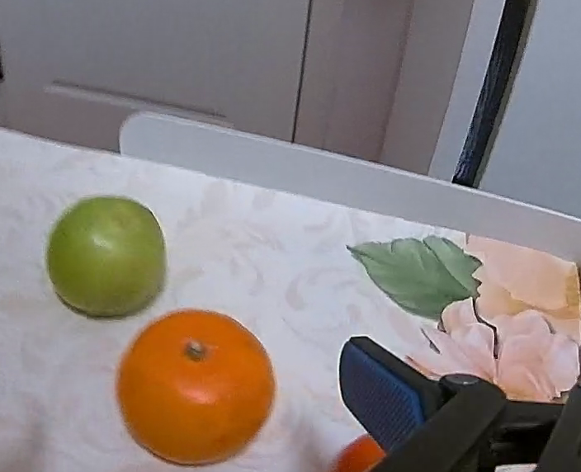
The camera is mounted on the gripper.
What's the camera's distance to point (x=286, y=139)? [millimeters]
1354 mm

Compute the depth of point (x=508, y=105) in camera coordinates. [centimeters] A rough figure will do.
35 cm

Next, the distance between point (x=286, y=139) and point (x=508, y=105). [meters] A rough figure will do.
1.02 m

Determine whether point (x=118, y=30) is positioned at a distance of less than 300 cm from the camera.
yes

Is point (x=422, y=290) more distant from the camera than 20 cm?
yes

